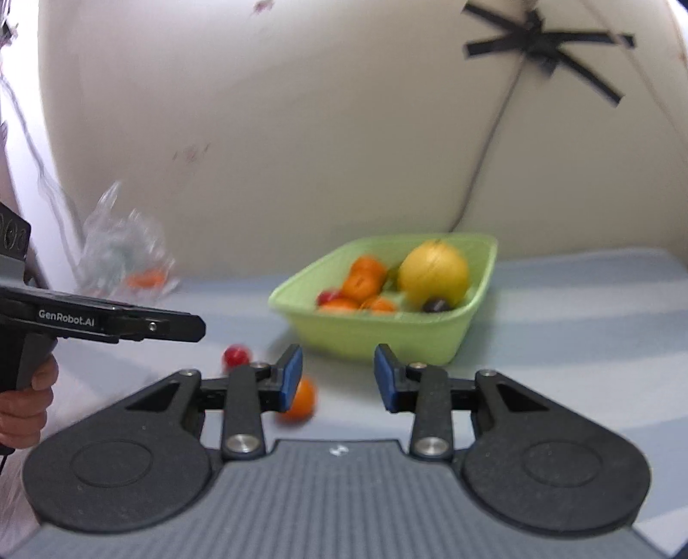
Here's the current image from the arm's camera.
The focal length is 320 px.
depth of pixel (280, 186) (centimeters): 44.3
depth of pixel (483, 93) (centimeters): 29.6
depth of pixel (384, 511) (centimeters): 3.9
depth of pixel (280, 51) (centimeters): 34.5
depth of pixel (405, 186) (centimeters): 38.4
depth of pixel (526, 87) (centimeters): 27.2
